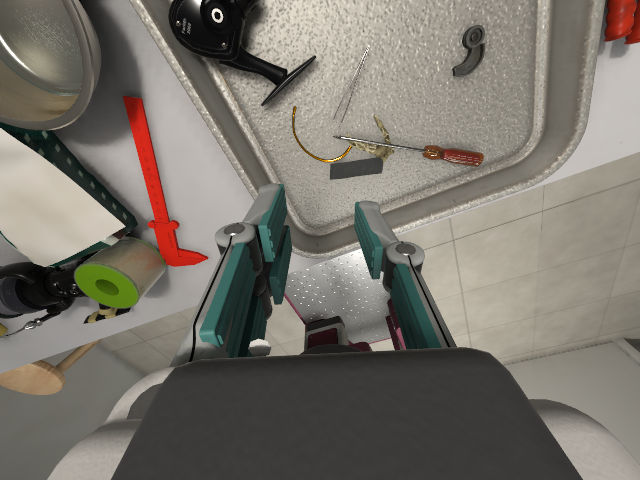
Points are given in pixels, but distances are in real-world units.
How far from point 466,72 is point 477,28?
30mm

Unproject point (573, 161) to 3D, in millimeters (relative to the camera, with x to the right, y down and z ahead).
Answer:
(275, -85, 269)

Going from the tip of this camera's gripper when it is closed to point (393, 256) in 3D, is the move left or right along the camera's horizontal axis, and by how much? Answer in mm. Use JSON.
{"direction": "right", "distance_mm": 27}

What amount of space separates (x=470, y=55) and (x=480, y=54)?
1.1cm

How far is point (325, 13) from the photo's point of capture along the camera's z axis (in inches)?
7.88

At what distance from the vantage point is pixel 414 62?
218 millimetres

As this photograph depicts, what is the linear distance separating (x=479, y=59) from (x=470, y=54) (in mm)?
11

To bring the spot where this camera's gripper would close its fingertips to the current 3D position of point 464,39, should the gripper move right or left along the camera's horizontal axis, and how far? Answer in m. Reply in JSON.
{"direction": "right", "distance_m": 0.119}

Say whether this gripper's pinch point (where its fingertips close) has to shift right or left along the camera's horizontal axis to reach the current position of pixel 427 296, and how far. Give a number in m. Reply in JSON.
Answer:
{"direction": "right", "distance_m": 0.033}

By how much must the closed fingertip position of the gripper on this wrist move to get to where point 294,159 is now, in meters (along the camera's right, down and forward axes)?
(-0.028, -0.081, 0.130)

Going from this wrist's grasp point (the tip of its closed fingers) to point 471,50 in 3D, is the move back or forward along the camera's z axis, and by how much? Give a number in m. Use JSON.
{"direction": "forward", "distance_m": 0.076}

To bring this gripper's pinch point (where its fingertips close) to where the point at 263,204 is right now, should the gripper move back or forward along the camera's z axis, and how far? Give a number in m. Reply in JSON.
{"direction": "back", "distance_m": 0.022}

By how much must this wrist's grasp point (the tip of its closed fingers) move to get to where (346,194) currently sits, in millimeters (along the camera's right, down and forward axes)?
(29, -48, 152)

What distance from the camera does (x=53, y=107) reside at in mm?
214

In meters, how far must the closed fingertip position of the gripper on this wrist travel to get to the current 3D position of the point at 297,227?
0.177

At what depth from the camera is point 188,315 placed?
1519 millimetres

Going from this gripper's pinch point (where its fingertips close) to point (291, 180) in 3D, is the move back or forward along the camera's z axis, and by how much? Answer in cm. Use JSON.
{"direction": "forward", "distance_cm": 14.3}

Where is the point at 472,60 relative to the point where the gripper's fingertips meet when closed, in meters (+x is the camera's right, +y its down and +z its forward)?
(0.131, -0.152, 0.083)

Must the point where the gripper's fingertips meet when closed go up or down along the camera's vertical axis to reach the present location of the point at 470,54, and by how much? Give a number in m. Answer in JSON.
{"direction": "up", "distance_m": 0.153}

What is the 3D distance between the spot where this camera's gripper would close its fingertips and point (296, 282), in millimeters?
949
